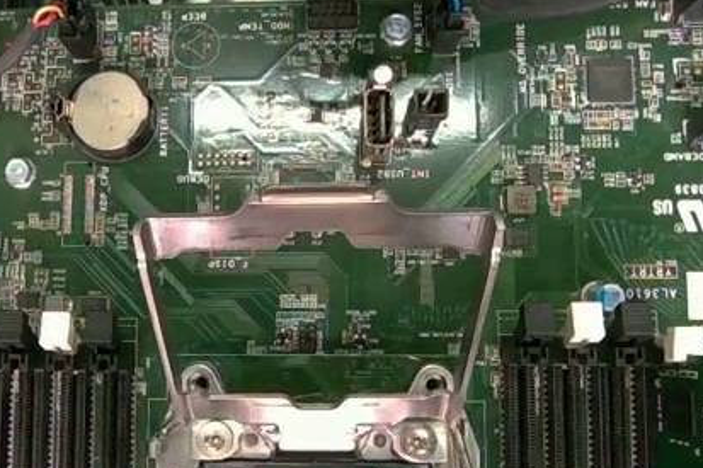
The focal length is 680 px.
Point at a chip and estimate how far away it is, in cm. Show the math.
Location: (610, 75)
Endpoints: (586, 79), (634, 79)
Apparent span = 634 - 586 = 48 px
True span: about 1.2 cm
Depth = focal length * true span / apparent span = 680 * 1.2 / 48 = 17.0 cm
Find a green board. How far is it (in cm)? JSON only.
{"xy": [686, 225], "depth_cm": 16.0}
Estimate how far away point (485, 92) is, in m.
0.17
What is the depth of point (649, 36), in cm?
16.4
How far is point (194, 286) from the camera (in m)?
0.17
